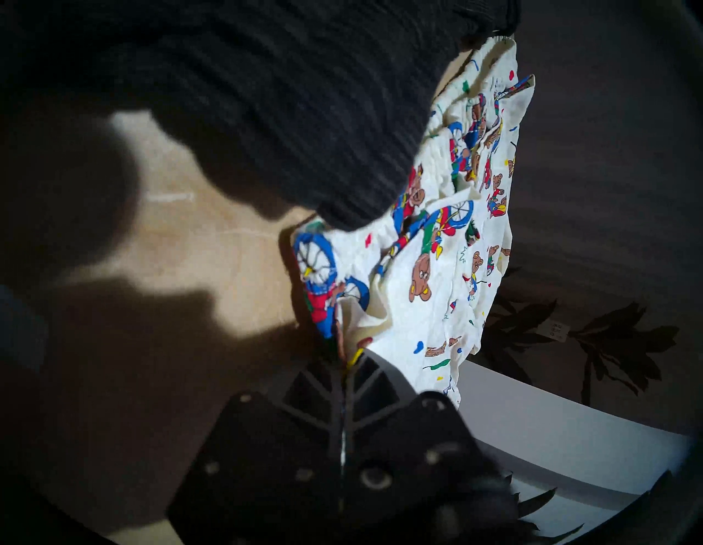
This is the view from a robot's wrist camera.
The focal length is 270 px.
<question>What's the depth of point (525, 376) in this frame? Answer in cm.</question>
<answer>Its depth is about 104.2 cm.</answer>
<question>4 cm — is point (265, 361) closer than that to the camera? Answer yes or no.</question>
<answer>No.</answer>
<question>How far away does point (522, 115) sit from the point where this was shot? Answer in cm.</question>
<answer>I'd estimate 23.7 cm.</answer>
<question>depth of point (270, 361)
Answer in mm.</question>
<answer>Somewhere near 90 mm.</answer>
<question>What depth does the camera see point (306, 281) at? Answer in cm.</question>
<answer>I'd say 8.2 cm.</answer>
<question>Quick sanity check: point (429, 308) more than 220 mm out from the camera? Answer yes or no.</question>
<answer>No.</answer>
